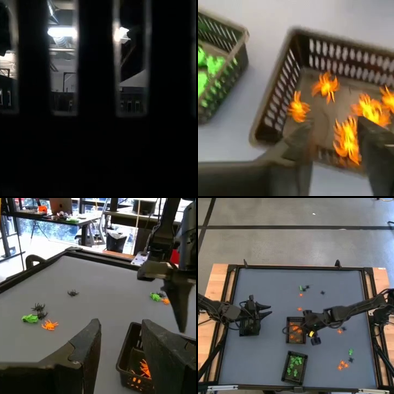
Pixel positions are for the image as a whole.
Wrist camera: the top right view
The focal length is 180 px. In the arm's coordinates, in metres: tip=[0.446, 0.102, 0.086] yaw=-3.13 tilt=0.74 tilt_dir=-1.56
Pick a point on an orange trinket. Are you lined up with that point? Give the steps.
Orange trinket: pixel (346, 135)
Where the gripper would land, going straight down: (327, 144)
Offset right in the image ≈ 0.020 m
Offset up in the image ≈ 0.009 m
Image right, in the arm's axes = (cos(yaw), sin(yaw)) = (cos(-3.13), sin(-3.13)) = (-1.000, -0.012)
Image up, in the arm's axes = (-sin(yaw), cos(yaw)) = (0.012, -1.000)
Move = offset right × image right + offset up × image up = 0.020 × (-1.000, -0.012) + 0.009 × (0.012, -1.000) = (-0.020, -0.009) m
New position = tip + move = (0.446, 0.102) + (-0.020, -0.009) = (0.426, 0.093) m
Length of the move = √((-0.020)² + (-0.009)²) = 0.022 m
Lined up (within 0.02 m)? 0.022 ≥ 0.02, so no
